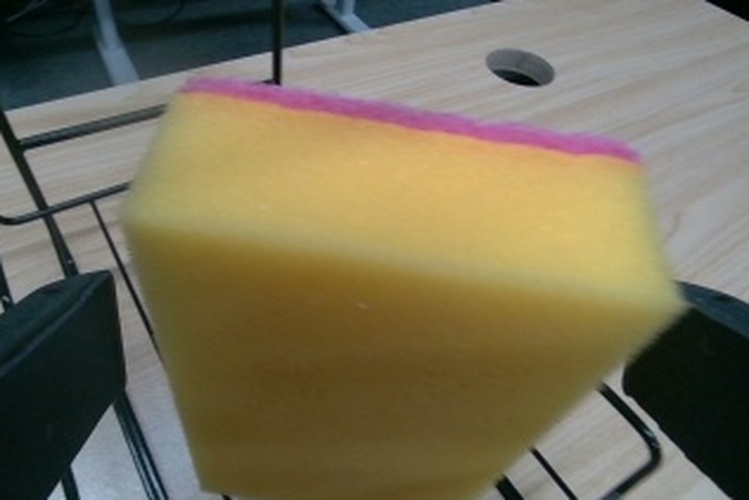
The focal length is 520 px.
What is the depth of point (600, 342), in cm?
5.9
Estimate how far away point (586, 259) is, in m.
0.062
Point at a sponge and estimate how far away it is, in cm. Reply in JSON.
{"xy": [387, 306], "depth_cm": 6.5}
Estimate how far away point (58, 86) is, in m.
1.368
